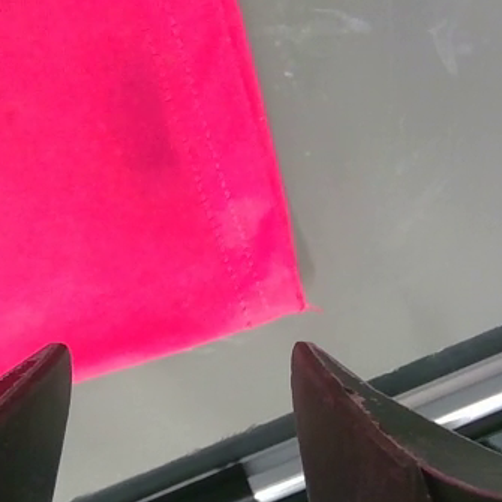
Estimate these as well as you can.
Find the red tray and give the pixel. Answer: not in the image
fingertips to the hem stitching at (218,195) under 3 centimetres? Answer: no
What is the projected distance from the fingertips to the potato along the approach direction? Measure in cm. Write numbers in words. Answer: can't see any potato
